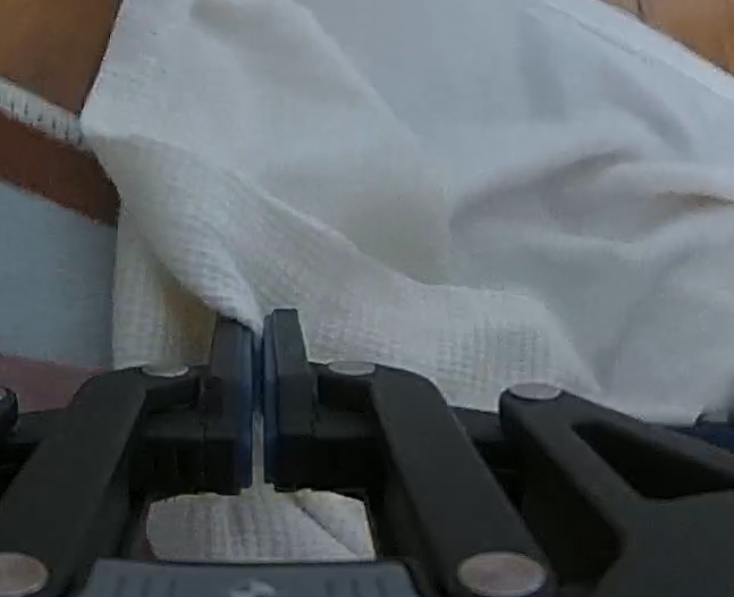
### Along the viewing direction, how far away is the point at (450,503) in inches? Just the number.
3.1

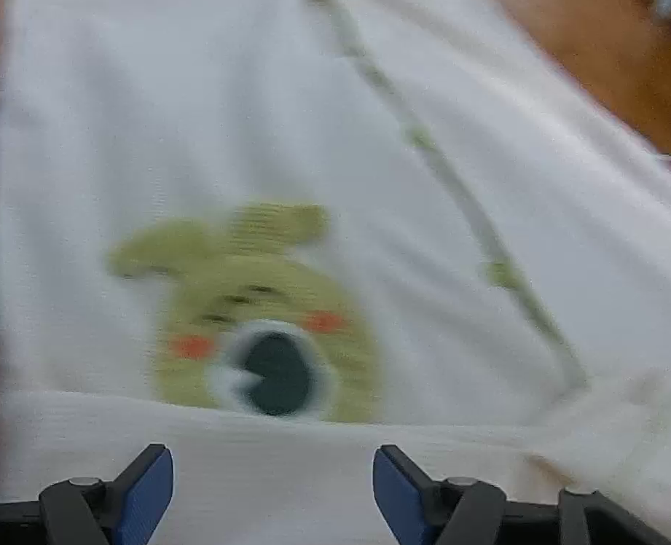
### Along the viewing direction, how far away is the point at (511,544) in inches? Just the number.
3.6

